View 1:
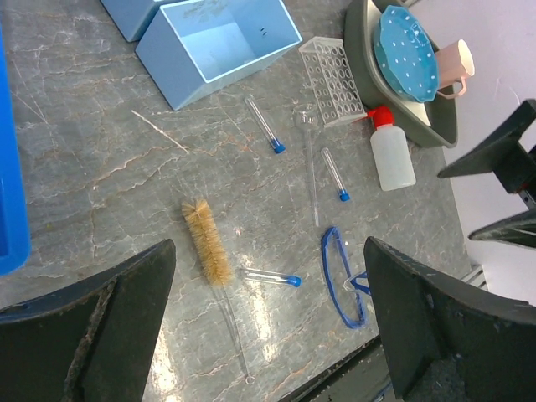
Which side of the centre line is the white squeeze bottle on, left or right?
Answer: right
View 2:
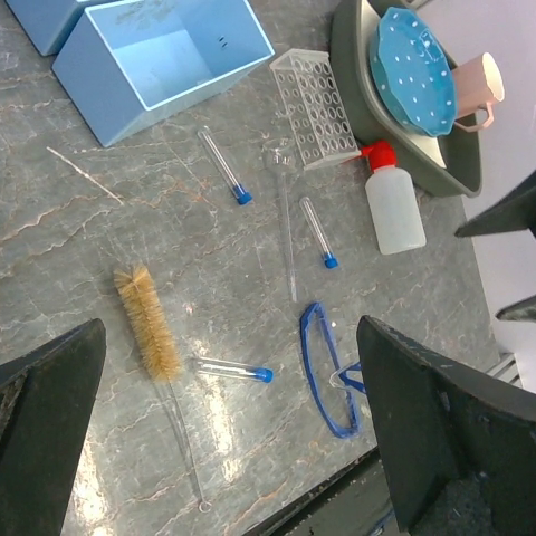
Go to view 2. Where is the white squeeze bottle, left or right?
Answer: right
